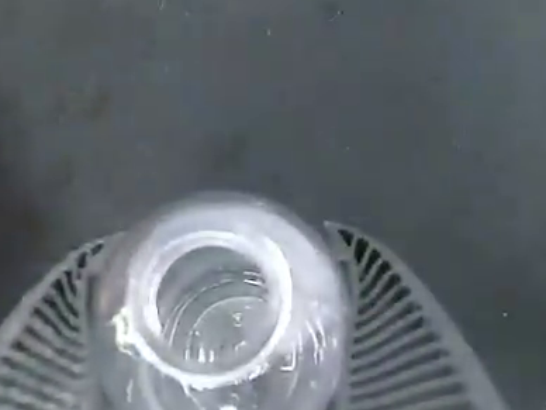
Let me know the depth of the spot at pixel column 141, row 92. [centimetres] Tell me briefly.
About 19.6 cm from the camera.
Depth to the spot at pixel column 149, row 200, please. [centimetres] Answer in a sentence.
I'd estimate 18.7 cm.
How far is the spot at pixel column 346, row 85 from where the picture was taken? [centimetres] Answer in a sentence.
That's 20.2 cm.
How much distance separates the camera from the spot at pixel column 459, row 202? [centimetres] Tell me briefly.
Around 19.5 cm.
